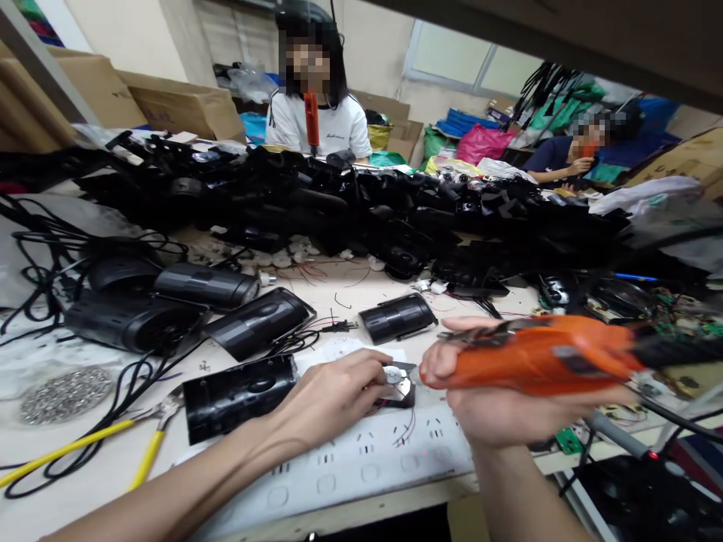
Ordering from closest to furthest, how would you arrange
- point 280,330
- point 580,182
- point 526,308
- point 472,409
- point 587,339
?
1. point 587,339
2. point 472,409
3. point 280,330
4. point 526,308
5. point 580,182

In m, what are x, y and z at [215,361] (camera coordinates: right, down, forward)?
(-0.190, 0.161, 0.353)

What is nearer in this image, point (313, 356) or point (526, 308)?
point (313, 356)

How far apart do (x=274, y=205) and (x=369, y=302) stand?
0.320 metres

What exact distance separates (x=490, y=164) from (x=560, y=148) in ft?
1.383

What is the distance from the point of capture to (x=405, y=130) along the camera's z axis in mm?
2318

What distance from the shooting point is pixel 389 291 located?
473mm

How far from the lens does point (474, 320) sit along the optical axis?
0.511 feet

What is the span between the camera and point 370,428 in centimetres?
27.5

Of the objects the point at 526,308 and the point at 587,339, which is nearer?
the point at 587,339

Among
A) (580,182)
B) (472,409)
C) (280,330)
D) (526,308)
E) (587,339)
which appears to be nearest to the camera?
(587,339)

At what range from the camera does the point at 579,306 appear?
49.8 cm

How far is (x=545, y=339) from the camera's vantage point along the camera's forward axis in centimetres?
10.4

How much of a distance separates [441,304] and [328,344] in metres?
0.234

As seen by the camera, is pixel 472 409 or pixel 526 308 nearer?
pixel 472 409

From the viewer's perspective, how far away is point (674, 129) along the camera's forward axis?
1958 millimetres

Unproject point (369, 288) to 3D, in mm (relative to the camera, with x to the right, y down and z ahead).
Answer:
(18, 47, 478)

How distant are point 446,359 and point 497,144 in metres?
2.590

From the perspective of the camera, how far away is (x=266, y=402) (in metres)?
0.316

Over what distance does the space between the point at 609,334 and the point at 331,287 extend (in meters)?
0.413

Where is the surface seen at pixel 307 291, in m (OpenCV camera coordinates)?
(-0.095, 0.049, 0.460)

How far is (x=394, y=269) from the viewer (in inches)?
18.65

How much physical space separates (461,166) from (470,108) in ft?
6.232
